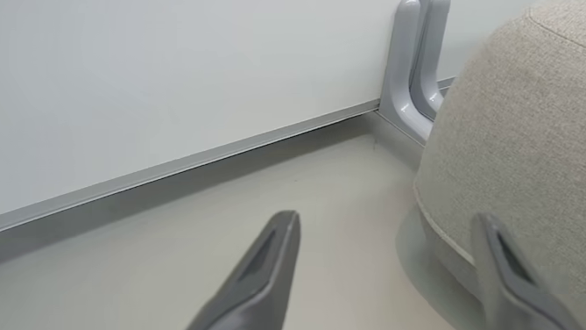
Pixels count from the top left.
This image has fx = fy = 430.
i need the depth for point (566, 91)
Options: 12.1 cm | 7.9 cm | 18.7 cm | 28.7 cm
28.7 cm
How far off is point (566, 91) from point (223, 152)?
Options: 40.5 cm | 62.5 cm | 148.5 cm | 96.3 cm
40.5 cm
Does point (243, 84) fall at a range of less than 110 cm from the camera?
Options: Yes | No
Yes
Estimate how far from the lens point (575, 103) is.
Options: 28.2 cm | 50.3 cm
28.2 cm
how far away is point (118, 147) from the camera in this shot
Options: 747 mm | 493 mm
493 mm
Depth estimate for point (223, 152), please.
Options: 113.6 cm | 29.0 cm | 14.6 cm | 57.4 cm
57.4 cm
